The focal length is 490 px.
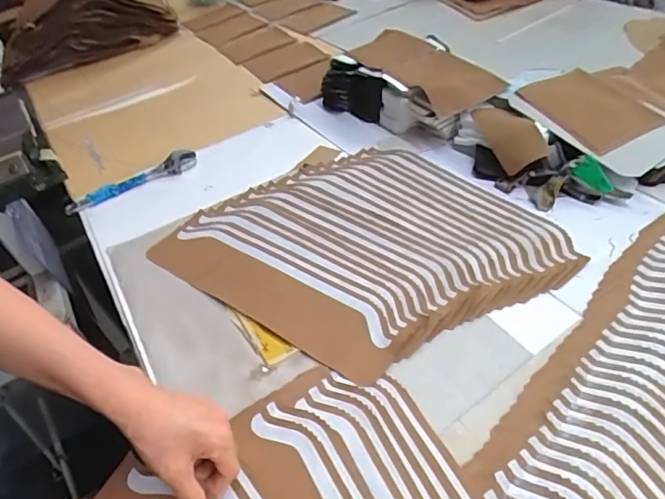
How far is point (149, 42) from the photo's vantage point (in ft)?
5.006

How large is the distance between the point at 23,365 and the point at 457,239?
1.725ft

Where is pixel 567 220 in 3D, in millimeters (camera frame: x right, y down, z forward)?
(332, -41, 692)

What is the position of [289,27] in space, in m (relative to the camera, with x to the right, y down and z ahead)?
(-0.125, -0.651, 1.436)

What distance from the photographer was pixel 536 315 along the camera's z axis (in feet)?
1.872

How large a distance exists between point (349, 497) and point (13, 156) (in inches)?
27.76

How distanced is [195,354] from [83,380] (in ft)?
0.651

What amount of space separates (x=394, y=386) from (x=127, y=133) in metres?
1.176

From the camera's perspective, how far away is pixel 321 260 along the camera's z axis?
672 mm

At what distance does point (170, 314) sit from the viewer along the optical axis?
2.081 ft

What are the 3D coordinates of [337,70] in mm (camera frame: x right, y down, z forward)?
(10, -356, 975)

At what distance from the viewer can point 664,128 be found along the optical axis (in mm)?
756

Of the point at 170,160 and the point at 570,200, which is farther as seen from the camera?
the point at 170,160

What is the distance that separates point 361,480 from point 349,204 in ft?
1.395

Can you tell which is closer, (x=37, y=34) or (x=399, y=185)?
(x=399, y=185)

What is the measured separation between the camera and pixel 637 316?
558 millimetres

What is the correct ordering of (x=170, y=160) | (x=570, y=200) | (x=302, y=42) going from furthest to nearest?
(x=302, y=42) → (x=170, y=160) → (x=570, y=200)

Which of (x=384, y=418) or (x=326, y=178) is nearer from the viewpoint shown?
(x=384, y=418)

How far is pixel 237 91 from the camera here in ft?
4.074

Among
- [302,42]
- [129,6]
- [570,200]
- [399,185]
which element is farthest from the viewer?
[129,6]

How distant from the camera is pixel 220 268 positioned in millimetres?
695

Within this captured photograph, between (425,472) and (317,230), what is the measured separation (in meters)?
0.381

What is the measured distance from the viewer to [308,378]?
53.4 cm
